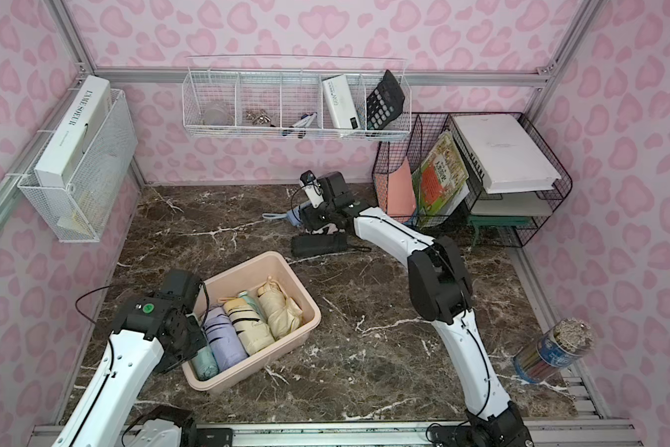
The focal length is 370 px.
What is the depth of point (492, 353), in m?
0.871
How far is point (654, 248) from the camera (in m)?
0.736
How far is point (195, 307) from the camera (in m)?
0.645
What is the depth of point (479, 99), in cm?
104.5
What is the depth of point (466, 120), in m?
1.063
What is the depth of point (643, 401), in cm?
75.2
